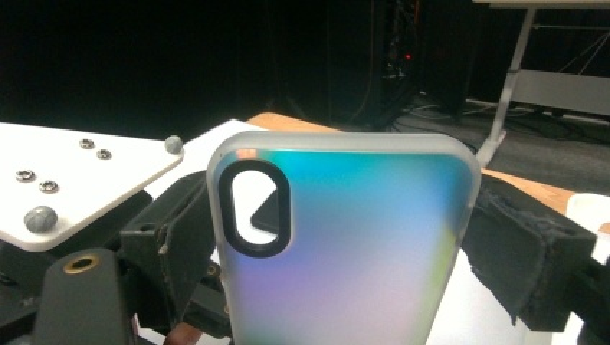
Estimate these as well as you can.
Input: How far off is the spot at (463, 120) from whoever took this picture, in centimetres? No need to be exact.
Output: Roughly 188 cm
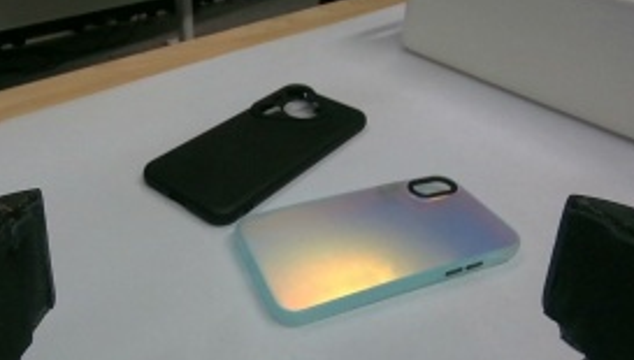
Input: How far off is the spot at (307, 249) from whoever took this picture, in centimetres? No need to be exact.
Output: Roughly 27 cm
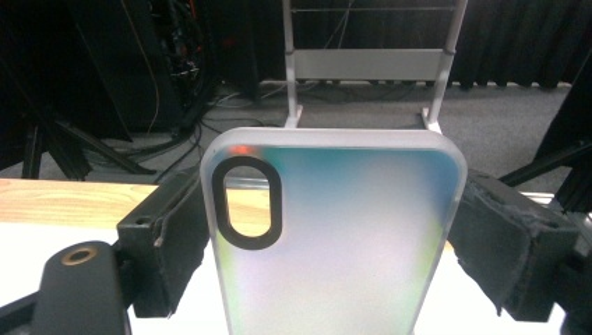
Input: How far off is the spot at (534, 17) from whoever took this picture, in centimetres? No need to be exact.
Output: Roughly 167 cm
